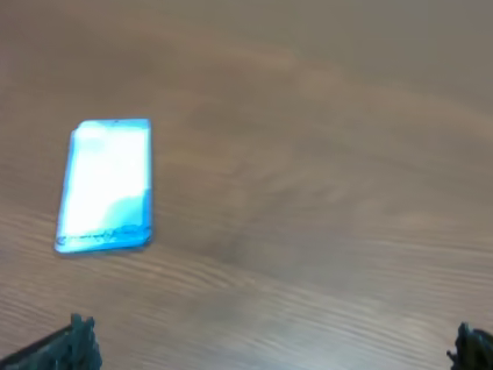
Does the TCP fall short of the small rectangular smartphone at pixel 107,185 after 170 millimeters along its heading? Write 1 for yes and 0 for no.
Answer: 1
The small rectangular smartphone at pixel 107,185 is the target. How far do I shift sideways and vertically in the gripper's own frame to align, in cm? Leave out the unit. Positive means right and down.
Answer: [-16.5, 6.5]
